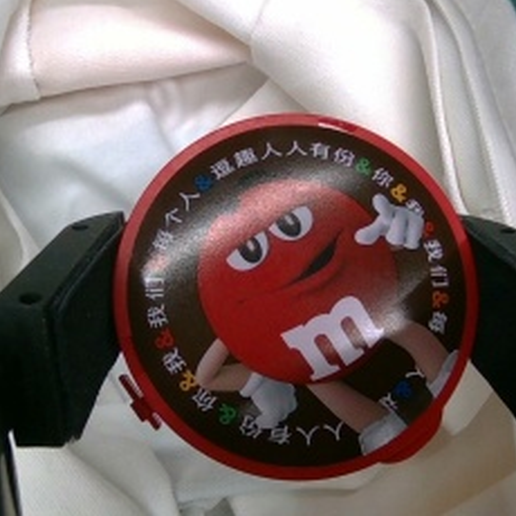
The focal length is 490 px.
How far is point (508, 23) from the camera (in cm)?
14.5
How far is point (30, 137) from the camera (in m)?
0.209
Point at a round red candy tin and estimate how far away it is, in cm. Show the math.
Position in the image: (297, 283)
Endpoints: (296, 115), (296, 478)
Size in pixels = 478 - 115 = 363 px
Actual size ≈ 5.9 cm
Distance from the camera = focal length × actual size / size in pixels = 490 × 5.9 / 363 = 8.0 cm
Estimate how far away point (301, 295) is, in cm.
8.1
